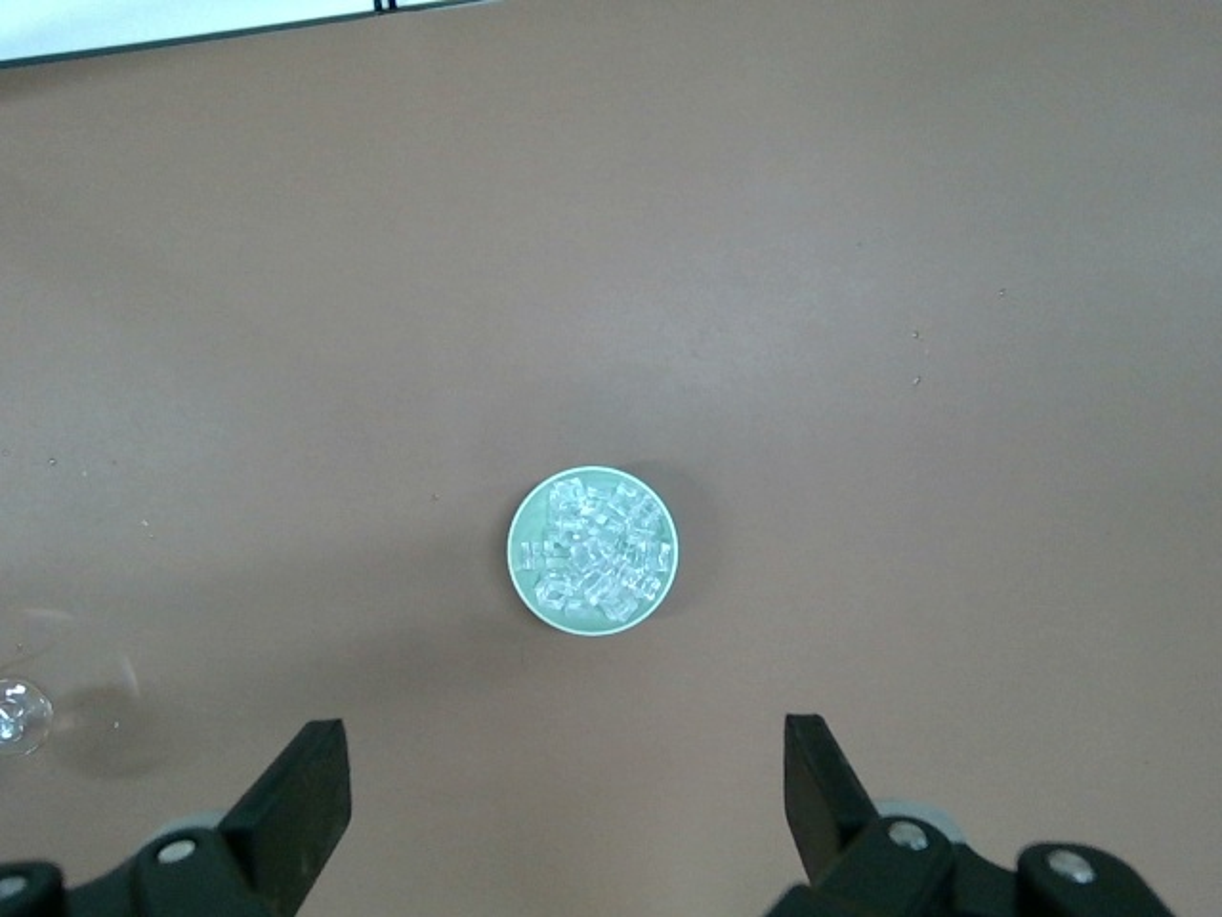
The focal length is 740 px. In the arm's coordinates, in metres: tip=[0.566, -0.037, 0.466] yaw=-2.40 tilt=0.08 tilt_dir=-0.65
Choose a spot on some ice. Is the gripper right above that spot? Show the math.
Ice: at (596, 549)
Spot straight below the gripper: (604, 515)
Error right in the picture ≈ -0.007 m
Error up in the picture ≈ -0.027 m
Picture right, in the arm's axes = (cos(yaw), sin(yaw)) = (cos(-2.40), sin(-2.40)) = (-0.737, -0.675)
Picture up, in the arm's axes = (-sin(yaw), cos(yaw)) = (0.675, -0.737)
Move = error right × picture right + error up × picture up = -0.007 × (-0.737, -0.675) + (-0.027) × (0.675, -0.737) = (-0.013, 0.025) m
Goal = tip + move = (0.566, -0.037) + (-0.013, 0.025) = (0.553, -0.012) m
Distance to move = √((-0.013)² + 0.025²) = 0.028 m
Lined up (within 0.02 m)? 0.028 ≥ 0.02, so no
